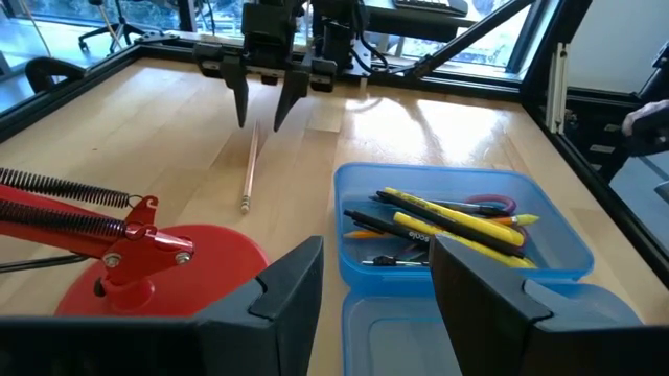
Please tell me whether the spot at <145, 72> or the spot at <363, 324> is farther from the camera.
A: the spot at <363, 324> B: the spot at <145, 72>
B
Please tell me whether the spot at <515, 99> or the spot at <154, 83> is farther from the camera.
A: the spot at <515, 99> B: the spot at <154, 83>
A
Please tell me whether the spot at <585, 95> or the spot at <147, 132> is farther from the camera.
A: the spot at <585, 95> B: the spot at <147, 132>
A
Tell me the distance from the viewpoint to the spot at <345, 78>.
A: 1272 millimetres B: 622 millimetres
B
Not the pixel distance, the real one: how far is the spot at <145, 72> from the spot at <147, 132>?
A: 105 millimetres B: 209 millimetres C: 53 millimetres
B
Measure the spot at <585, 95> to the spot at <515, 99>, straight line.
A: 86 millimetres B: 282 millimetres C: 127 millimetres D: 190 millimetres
C
